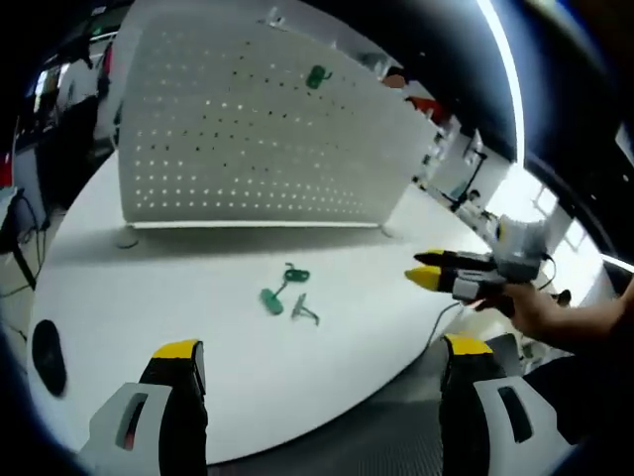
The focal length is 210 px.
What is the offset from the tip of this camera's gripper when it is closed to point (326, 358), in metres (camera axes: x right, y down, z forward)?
(0.011, 0.108, 0.134)

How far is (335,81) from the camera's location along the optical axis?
290mm

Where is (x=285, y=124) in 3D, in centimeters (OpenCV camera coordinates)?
(-5.8, -20.0, 31.4)

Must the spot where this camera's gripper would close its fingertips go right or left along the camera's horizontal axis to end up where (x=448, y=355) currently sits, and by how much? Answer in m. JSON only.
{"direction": "right", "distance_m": 0.065}

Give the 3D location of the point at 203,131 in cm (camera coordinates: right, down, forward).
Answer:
(-17.7, -16.9, 25.2)

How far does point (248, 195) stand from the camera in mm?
375

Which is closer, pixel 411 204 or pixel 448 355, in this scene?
pixel 448 355

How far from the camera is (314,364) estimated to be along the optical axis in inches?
9.63

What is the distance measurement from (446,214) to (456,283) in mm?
1556

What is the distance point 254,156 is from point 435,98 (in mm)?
4835

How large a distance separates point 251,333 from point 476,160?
2422 mm

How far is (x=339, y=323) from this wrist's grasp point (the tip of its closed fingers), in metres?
0.209

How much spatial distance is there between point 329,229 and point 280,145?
0.260 m

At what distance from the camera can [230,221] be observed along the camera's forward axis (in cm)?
39.2

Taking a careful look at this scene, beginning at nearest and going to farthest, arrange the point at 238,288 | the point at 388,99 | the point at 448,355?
the point at 448,355 → the point at 238,288 → the point at 388,99

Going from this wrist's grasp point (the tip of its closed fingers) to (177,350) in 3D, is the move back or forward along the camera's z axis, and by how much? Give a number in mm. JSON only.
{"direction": "back", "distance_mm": 49}

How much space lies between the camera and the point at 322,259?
430 millimetres

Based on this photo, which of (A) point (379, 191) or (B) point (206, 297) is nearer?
(B) point (206, 297)

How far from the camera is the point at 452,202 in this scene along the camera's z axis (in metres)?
1.957

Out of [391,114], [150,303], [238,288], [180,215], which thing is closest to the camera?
[150,303]

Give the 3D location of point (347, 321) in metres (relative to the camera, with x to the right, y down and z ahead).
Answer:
(0.044, 0.128, 0.324)

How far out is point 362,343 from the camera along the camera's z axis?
0.979 feet

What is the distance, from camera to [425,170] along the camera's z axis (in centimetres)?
390.0

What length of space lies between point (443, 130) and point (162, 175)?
489.3cm

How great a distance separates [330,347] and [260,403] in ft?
0.426

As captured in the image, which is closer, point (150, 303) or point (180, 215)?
point (150, 303)

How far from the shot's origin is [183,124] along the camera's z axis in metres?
0.226
